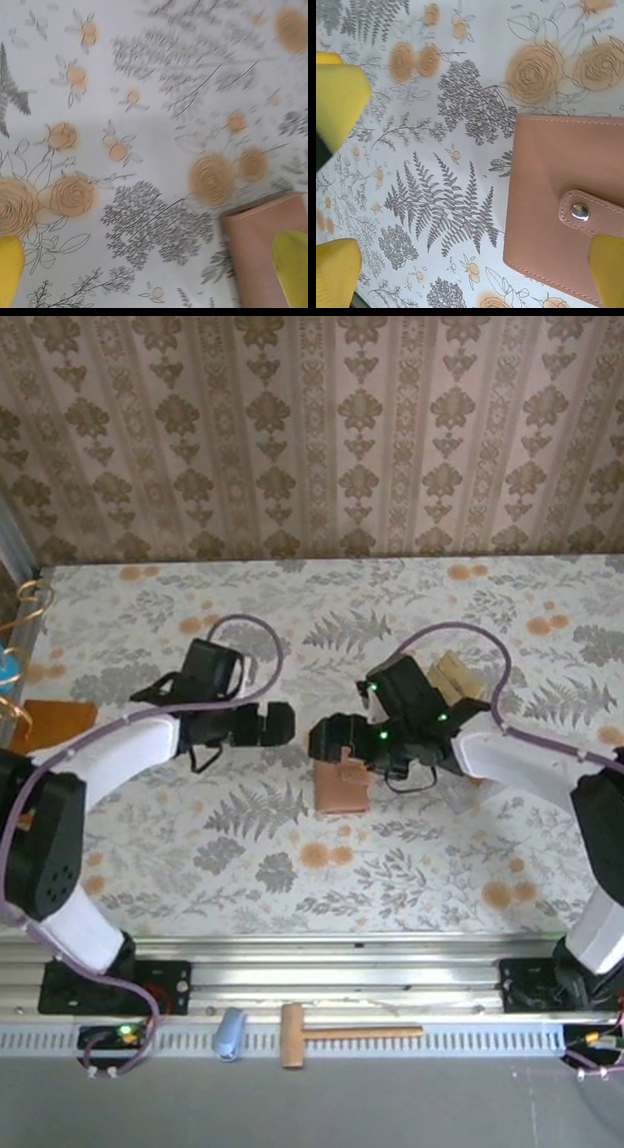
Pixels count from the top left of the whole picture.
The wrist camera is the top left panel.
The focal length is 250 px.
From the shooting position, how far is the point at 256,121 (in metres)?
0.220

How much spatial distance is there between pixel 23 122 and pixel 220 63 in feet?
0.532

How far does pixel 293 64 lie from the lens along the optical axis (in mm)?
244

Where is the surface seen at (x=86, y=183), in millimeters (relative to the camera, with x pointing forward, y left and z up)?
(166, 45, -20)

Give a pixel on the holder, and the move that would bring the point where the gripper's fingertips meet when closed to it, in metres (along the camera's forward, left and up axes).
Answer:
(262, 244), offset (0.097, -0.084, -0.033)

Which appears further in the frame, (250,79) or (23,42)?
(250,79)

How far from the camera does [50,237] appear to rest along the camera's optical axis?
0.155 m

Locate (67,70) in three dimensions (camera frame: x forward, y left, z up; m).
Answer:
(0.170, 0.060, 0.058)

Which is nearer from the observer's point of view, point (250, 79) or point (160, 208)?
point (160, 208)

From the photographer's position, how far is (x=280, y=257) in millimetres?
91

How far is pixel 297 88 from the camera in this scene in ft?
0.792

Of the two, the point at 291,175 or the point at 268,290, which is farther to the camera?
the point at 291,175

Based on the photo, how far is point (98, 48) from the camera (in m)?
0.179

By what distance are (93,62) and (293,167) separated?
193 millimetres

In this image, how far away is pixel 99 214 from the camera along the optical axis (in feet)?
0.547

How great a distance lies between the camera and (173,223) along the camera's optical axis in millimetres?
184

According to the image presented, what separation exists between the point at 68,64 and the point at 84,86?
0.019m

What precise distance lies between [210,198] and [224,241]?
0.035 metres
